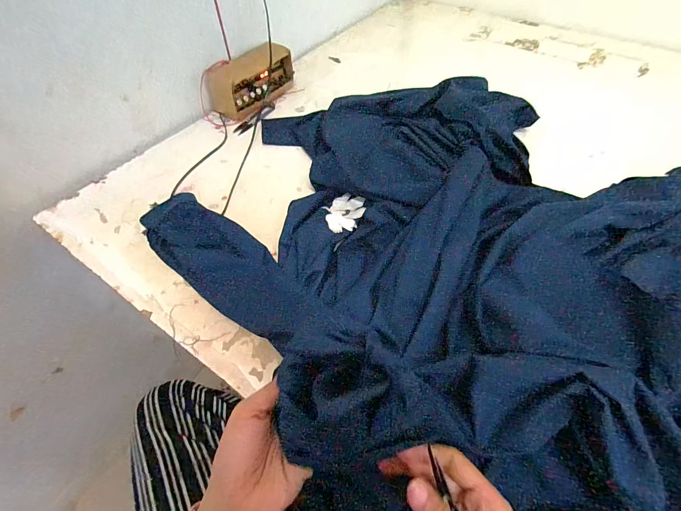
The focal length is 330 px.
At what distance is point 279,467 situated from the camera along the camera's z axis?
24.9 centimetres

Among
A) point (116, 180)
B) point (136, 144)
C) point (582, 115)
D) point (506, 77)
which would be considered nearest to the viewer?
point (116, 180)

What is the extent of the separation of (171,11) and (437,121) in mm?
492

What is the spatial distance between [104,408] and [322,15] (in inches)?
46.58

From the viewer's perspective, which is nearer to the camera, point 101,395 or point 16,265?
point 16,265

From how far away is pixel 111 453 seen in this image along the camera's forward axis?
0.941 metres

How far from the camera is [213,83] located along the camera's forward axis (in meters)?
0.660

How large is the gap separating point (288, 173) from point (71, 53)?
1.130 feet

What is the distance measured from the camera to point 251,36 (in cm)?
66.9

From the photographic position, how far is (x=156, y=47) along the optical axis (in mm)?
570

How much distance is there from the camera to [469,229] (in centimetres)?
42.9

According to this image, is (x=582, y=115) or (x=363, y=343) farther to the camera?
(x=582, y=115)

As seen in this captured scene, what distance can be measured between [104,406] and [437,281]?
975 mm

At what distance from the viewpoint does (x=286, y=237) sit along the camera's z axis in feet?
1.567

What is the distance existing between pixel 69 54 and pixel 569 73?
3.213ft

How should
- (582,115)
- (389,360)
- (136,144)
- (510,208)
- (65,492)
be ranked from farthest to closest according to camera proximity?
(65,492) → (582,115) → (136,144) → (510,208) → (389,360)

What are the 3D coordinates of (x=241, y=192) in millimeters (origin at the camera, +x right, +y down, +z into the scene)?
(-167, -105, 553)

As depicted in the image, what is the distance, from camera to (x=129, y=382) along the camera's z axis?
3.069ft

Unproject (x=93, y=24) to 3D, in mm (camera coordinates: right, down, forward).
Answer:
(-364, -341, 487)

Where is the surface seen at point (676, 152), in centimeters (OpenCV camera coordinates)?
(57.2, -17.5, 56.0)

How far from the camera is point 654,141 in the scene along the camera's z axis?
60.6cm

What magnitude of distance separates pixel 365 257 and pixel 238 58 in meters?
0.526

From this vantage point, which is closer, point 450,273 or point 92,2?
point 450,273
